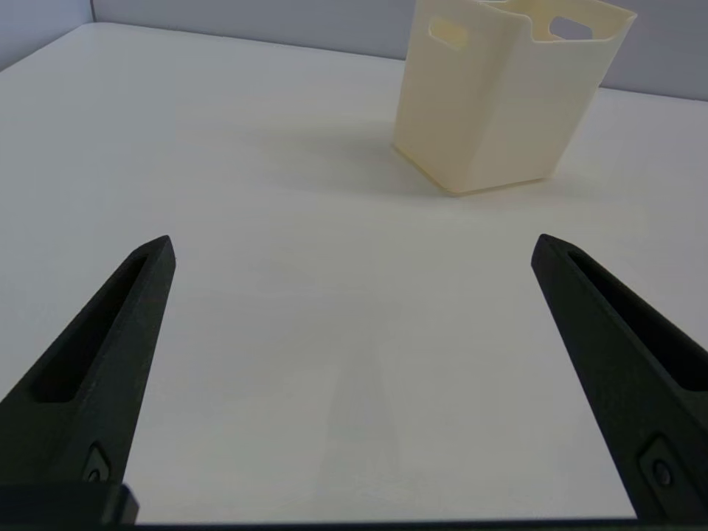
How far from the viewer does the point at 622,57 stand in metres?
0.599

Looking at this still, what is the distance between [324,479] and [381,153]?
0.280 m

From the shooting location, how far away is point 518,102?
12.35 inches

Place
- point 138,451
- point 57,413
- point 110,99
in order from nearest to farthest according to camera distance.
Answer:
point 57,413
point 138,451
point 110,99

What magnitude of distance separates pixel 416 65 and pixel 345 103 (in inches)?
5.11

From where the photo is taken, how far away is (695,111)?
0.595 metres

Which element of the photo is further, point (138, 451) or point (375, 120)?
point (375, 120)

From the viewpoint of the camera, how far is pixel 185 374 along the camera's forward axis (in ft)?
0.670

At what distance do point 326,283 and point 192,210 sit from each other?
10.3 cm

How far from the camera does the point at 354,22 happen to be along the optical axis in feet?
1.888

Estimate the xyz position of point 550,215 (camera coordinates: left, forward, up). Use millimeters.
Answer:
(-142, 354, 36)

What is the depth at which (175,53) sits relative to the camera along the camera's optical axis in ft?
1.676

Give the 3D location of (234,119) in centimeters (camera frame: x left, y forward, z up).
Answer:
(10.3, 40.4, 12.5)

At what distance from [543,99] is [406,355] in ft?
0.655

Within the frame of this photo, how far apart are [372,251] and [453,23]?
154mm

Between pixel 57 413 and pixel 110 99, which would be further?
pixel 110 99

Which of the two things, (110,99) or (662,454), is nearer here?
(662,454)

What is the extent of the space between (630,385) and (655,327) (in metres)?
0.013

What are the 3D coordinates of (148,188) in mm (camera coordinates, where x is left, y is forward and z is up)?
(137, 308, 51)

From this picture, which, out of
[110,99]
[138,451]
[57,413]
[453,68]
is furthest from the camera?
[110,99]

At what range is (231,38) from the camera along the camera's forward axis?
57.8 cm

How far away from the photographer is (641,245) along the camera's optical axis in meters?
0.341

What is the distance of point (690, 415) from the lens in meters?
0.072
